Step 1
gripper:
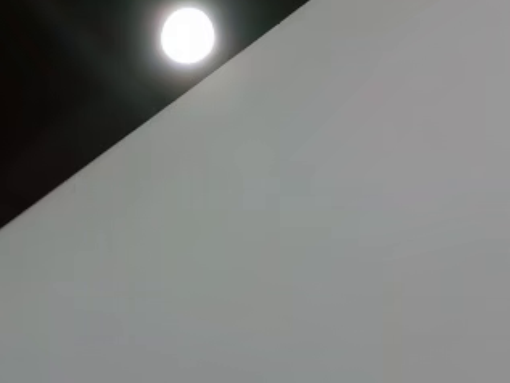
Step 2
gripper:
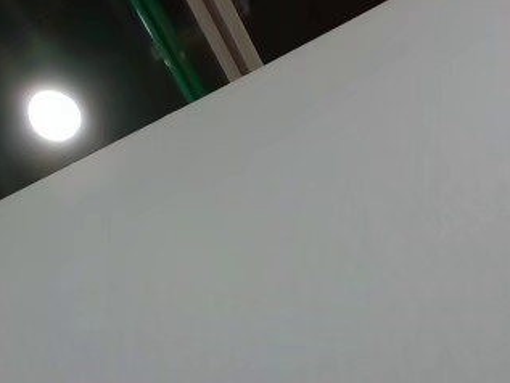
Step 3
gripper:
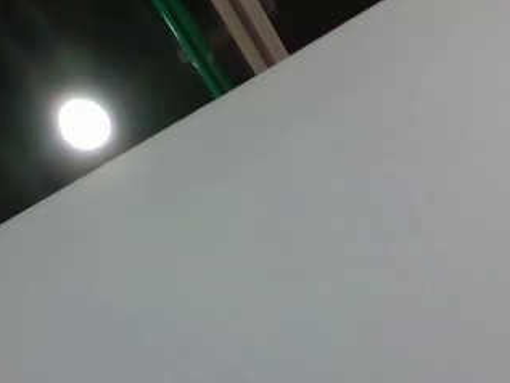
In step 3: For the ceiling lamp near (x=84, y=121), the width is 22 cm.
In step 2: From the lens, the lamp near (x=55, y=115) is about 383 cm away.
